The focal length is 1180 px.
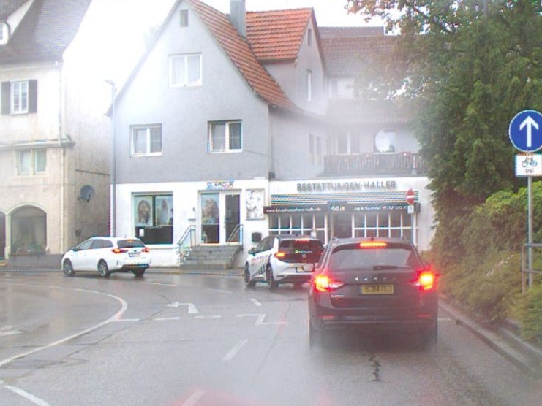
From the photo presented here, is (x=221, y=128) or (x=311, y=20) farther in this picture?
(x=311, y=20)

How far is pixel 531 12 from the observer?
33340 mm

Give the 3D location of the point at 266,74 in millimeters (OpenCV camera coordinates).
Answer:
(-192, -5795, 55971)

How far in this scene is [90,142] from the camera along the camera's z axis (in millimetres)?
57619

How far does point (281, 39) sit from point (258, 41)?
1.11m

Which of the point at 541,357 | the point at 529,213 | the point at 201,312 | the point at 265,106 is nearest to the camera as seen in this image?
the point at 541,357

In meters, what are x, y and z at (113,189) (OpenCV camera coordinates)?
(-7.11, -0.57, 54.30)

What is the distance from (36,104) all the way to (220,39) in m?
9.67

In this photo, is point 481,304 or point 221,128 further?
point 221,128

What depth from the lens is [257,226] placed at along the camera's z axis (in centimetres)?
5147

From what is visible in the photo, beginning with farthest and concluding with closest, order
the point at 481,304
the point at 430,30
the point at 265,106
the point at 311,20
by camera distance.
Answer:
the point at 311,20, the point at 265,106, the point at 430,30, the point at 481,304

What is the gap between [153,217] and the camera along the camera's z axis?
53628mm

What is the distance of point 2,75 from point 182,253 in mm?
12502

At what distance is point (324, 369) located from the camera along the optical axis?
13696 millimetres

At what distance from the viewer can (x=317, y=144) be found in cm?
5818

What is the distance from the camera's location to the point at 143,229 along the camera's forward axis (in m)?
53.8

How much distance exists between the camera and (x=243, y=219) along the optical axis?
51846mm

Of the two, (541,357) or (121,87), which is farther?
(121,87)

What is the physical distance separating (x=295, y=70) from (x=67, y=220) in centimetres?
1253

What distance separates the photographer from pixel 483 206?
22661 millimetres

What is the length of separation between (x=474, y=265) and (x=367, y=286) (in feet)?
22.7

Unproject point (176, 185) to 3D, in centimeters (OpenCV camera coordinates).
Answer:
(-418, -71, 5303)

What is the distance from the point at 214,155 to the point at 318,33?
10186 mm
